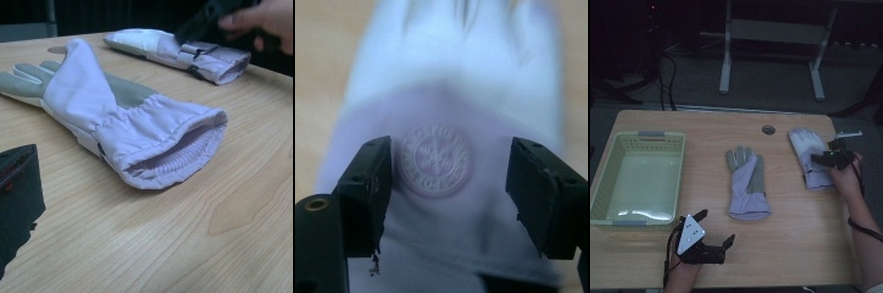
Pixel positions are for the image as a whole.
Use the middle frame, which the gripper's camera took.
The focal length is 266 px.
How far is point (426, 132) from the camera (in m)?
0.11
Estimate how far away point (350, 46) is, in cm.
18.1
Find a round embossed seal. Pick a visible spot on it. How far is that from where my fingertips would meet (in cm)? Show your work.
Where the fingertips would meet: pixel (444, 161), depth ~ 11.2 cm
Round embossed seal: pixel (434, 160), depth ~ 10.5 cm
Forward = object depth - fingertip depth = 10.5 - 11.2 = -0.7 cm
Right of the fingertips ~ -0.5 cm
Down from the fingertips ~ -0.1 cm
Total distance = sqrt(forward**2 + right**2 + down**2) = sqrt((-0.7)**2 + (-0.5)**2 + (-0.1)**2) = 0.9 cm
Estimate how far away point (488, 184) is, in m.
0.11
